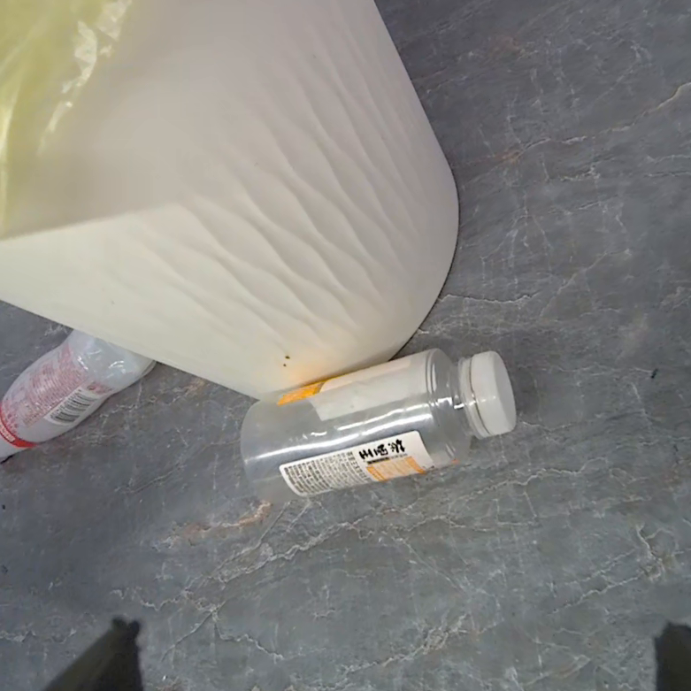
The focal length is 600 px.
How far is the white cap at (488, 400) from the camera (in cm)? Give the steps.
Real span ~ 3.8 cm
Edges: (475, 355), (499, 433)
Span in pixels = sqrt((499 - 475)**2 + (433 - 355)**2) = 82 px
Depth = focal length * real span / span in pixels = 600 * 3.8 / 82 = 27.8 cm
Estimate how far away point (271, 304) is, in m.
0.279
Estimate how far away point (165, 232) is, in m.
0.220
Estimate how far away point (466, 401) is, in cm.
29.1
